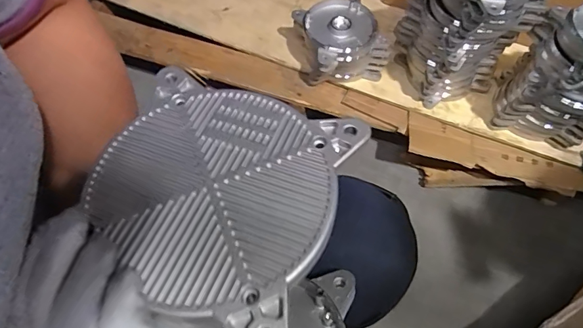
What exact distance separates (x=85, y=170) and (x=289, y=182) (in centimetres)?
13.9

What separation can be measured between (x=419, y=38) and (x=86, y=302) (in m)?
0.667

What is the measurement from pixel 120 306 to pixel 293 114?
0.139 meters

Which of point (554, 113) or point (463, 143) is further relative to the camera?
point (463, 143)

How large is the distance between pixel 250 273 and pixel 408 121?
622mm

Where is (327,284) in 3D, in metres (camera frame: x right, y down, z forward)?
(0.029, 0.097, 0.343)

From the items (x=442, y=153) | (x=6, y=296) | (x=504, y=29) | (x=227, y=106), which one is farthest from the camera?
(x=442, y=153)

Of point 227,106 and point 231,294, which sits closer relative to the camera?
point 231,294

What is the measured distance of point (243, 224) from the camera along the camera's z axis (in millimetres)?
227

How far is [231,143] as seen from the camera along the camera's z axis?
0.836ft

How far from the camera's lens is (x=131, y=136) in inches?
10.31

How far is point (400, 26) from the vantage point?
76.0 cm

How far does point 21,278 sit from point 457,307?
665 mm

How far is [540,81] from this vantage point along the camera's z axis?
639 millimetres

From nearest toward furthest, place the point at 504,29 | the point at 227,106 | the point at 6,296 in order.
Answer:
the point at 6,296, the point at 227,106, the point at 504,29

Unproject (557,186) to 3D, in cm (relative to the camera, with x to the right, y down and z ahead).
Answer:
(45.8, 3.9, 71.0)

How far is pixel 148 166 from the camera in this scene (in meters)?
0.249

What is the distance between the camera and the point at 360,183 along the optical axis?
16.95 inches

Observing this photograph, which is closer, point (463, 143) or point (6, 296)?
point (6, 296)

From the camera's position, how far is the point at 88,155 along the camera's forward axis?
28.2 cm

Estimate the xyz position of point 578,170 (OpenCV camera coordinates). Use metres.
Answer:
(0.502, 0.012, 0.719)

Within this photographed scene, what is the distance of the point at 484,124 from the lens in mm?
764

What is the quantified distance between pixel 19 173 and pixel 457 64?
2.113 feet
